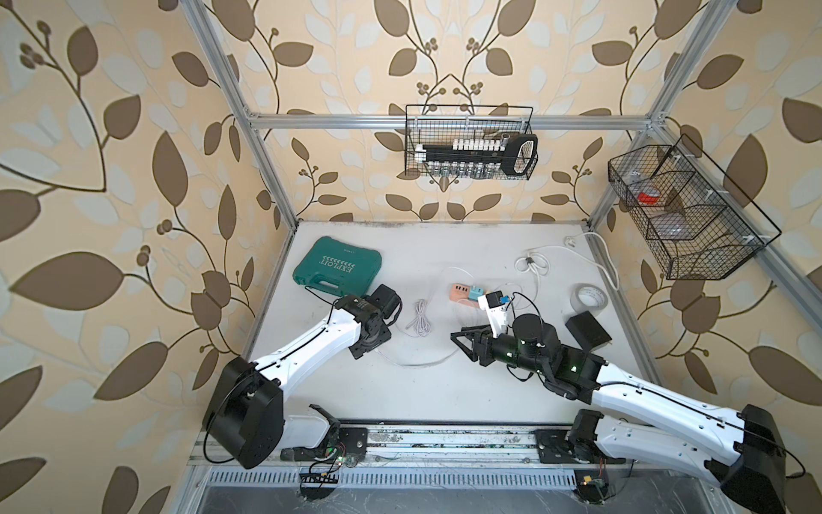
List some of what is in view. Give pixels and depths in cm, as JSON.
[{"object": "green plastic tool case", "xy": [328, 264], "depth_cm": 104.1}, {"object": "white tape roll", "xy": [587, 297], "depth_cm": 100.8}, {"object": "white power strip cord", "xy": [591, 245], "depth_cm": 118.1}]
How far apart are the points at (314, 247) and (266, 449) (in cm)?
74.8
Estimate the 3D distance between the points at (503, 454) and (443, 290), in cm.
47.5
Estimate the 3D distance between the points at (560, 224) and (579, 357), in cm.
76.4
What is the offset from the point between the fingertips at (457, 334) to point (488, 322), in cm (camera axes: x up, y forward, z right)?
4.4, -7.5, 5.6
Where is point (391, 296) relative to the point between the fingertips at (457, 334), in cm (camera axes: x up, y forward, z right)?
9.2, -3.4, -14.6
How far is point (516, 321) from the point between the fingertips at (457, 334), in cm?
18.3
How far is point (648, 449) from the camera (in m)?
0.55
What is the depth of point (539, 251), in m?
1.13
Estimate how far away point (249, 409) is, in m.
0.41
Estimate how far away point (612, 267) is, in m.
1.15
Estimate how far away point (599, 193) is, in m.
1.16
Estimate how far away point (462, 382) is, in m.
0.86
